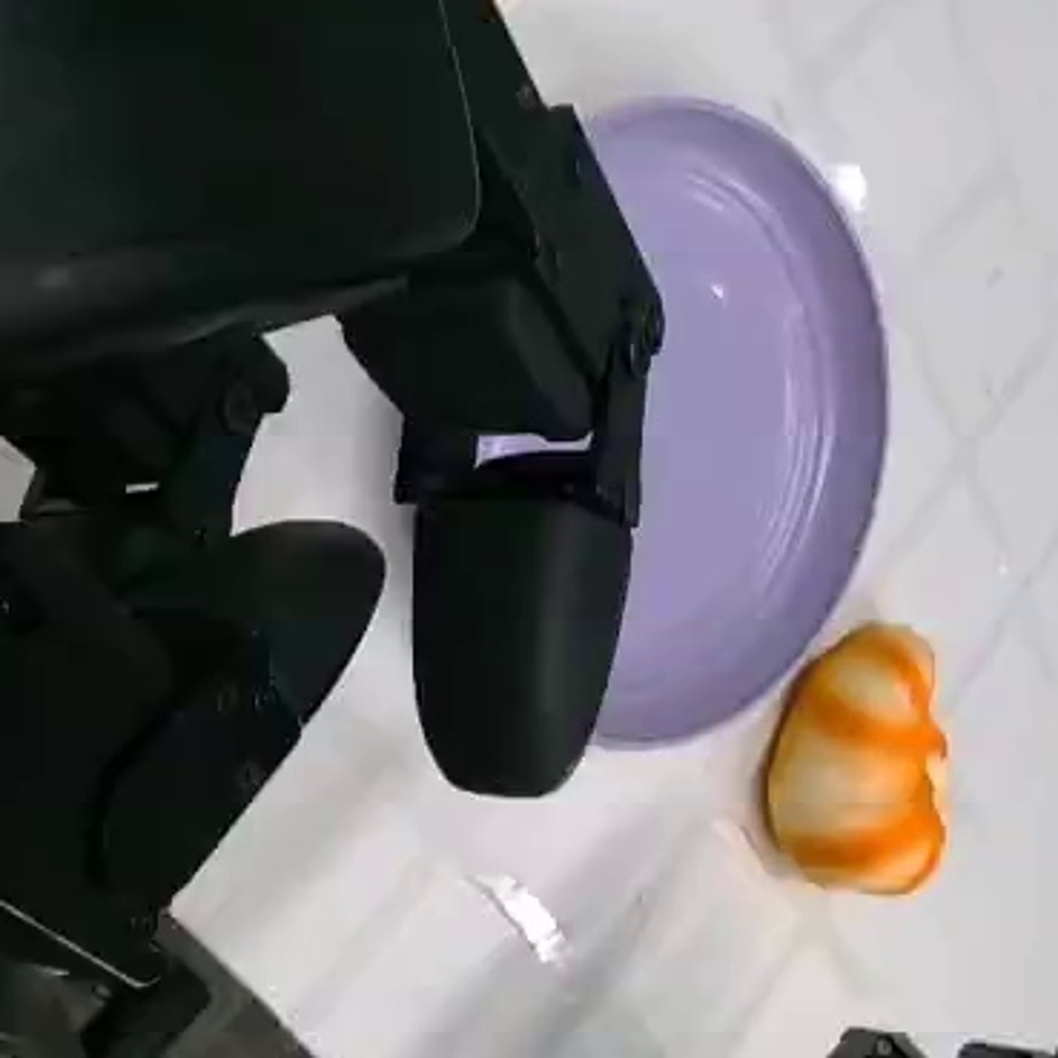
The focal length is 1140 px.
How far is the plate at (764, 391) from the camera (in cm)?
37.3
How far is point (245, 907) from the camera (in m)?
0.308
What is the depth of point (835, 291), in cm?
39.2
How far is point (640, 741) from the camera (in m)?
0.359
